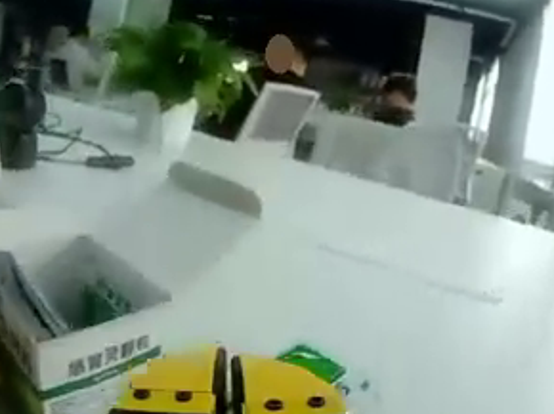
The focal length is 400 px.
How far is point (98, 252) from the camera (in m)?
0.225
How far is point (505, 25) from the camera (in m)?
3.873
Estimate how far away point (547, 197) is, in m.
1.536
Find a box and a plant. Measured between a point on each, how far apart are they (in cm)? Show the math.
Box: pixel (73, 340), depth ≈ 14.3 cm
Plant: pixel (174, 60), depth ≈ 86.4 cm
Difference across the image ≈ 30.3 cm
Depth difference = 86.4 − 14.3 = 72.1 cm
Distance = √(difference across the image² + depth difference²) = √(30.3² + 72.1²) = 78.2 cm
